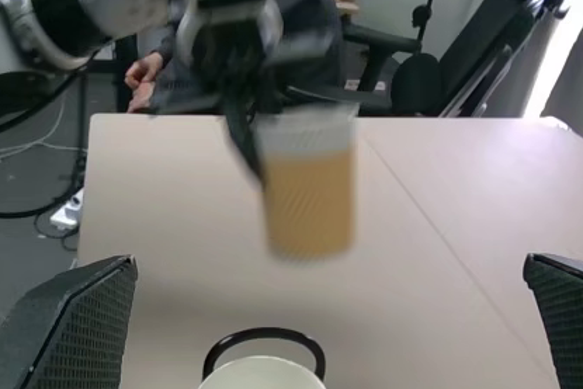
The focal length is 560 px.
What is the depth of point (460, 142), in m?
0.839
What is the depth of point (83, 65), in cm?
42.9
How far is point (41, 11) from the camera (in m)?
0.390
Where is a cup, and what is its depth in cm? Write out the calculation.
Location: (305, 143)
Opposite edges: (264, 181), (354, 181)
Span in pixels = 354 - 264 = 90 px
Actual span ≈ 5.8 cm
Depth = focal length · actual span / span in pixels = 560 · 5.8 / 90 = 36.1 cm
